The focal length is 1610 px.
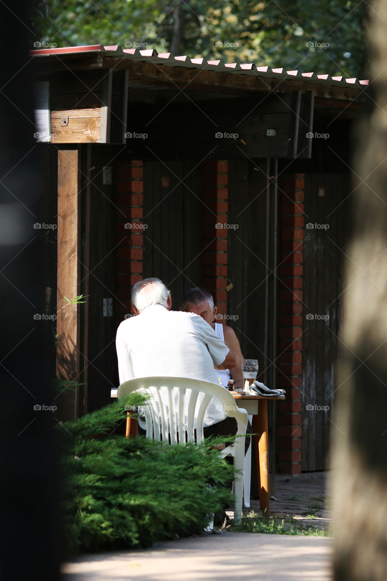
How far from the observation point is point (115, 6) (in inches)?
1575

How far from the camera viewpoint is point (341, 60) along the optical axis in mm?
35844

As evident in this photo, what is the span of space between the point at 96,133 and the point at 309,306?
616 cm

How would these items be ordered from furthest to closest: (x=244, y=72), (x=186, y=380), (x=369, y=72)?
(x=244, y=72), (x=186, y=380), (x=369, y=72)

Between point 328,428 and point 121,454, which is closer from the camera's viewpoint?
point 121,454

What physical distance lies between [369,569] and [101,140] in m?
7.47

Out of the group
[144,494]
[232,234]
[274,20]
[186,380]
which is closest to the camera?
[144,494]

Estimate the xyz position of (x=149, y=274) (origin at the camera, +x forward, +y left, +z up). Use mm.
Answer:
(14148, 390, 142)

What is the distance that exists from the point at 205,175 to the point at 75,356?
396 centimetres

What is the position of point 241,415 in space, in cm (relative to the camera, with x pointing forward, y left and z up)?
(981, -29, -76)

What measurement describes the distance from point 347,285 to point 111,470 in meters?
3.96

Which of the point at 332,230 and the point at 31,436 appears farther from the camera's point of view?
the point at 332,230

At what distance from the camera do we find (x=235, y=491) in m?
9.85

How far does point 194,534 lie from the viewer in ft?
24.7

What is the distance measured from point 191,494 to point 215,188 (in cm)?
742

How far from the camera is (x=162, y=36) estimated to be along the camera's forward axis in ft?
126

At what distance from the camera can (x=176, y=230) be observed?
14.5 metres

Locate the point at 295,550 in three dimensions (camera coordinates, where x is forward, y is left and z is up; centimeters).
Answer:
(661, -42, -107)

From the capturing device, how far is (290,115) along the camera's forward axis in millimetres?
11844

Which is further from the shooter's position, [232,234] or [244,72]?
[232,234]

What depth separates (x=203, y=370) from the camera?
31.0ft

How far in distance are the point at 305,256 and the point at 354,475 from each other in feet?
42.7

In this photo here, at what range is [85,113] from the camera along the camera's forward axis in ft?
33.7
